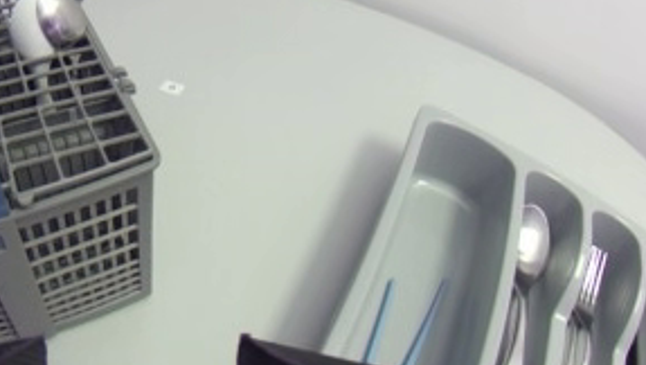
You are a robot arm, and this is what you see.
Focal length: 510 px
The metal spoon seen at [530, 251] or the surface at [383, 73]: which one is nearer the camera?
The metal spoon seen at [530, 251]
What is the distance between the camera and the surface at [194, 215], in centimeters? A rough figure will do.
33 centimeters
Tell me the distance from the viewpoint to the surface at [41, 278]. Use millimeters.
210 millimeters
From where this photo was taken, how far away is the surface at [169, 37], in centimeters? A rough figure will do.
47 centimeters
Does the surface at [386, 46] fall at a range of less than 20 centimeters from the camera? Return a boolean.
False
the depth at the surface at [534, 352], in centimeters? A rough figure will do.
32 centimeters
